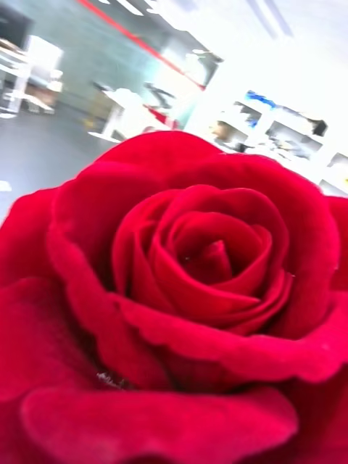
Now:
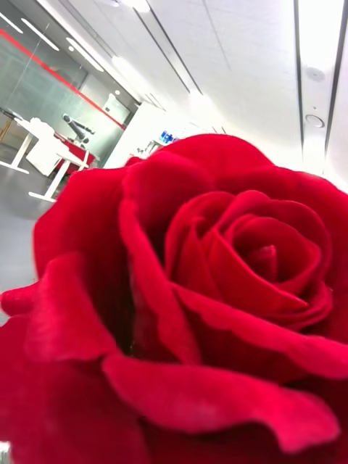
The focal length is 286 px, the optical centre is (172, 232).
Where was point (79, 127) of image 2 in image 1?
[161, 93]
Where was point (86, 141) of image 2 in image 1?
[169, 106]
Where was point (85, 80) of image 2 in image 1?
[168, 42]
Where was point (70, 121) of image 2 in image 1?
[152, 88]
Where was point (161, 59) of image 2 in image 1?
[246, 7]
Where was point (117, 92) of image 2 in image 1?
[197, 51]
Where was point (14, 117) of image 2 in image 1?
[102, 89]
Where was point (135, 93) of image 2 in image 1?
[216, 50]
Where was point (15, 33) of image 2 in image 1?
[101, 5]
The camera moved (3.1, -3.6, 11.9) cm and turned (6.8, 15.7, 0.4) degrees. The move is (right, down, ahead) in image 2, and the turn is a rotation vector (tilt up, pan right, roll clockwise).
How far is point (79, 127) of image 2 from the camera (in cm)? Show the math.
Match in image 1: (161, 93)
Lens distortion: small
With the camera's turn undone = (161, 93) rotated by (-6.8, -15.7, -0.4) degrees = (81, 128)
Shift in x = 81 - 79 = 2 px, too small to triangulate
Estimated depth ≈ 565.8 cm
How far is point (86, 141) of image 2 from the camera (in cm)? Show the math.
Match in image 1: (169, 106)
Lens distortion: small
With the camera's turn undone = (169, 106) rotated by (-6.8, -15.7, -0.4) degrees = (89, 141)
Shift in x = 89 - 86 = 3 px, too small to triangulate
Estimated depth ≈ 584.2 cm
